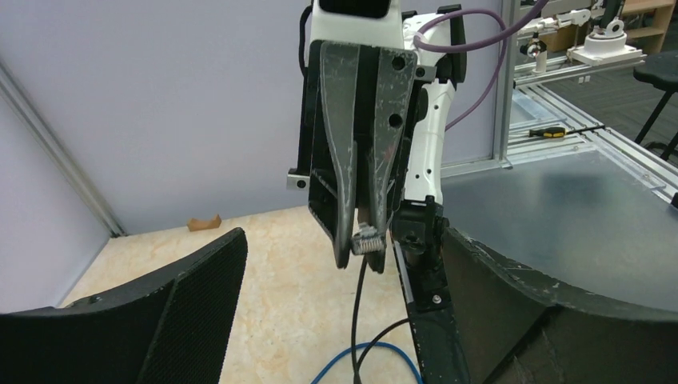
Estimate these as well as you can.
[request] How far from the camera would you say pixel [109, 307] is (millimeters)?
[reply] 67
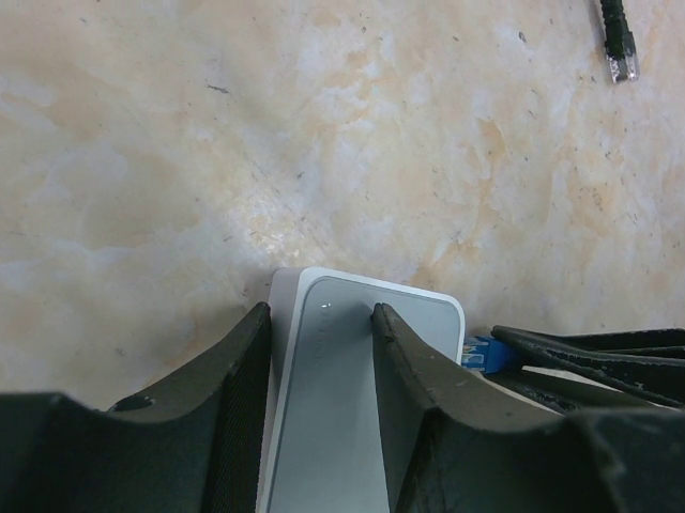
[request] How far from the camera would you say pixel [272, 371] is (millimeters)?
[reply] 138
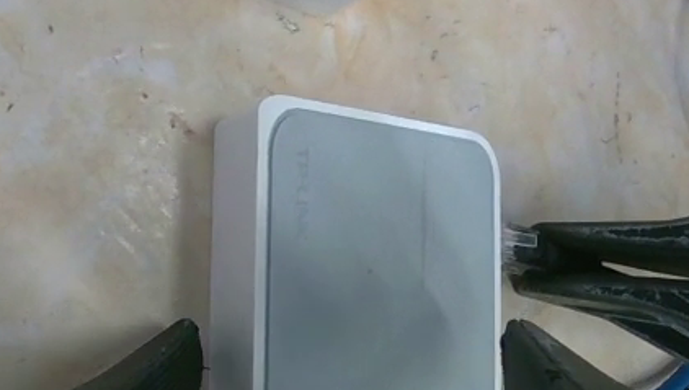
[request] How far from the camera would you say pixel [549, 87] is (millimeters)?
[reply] 230
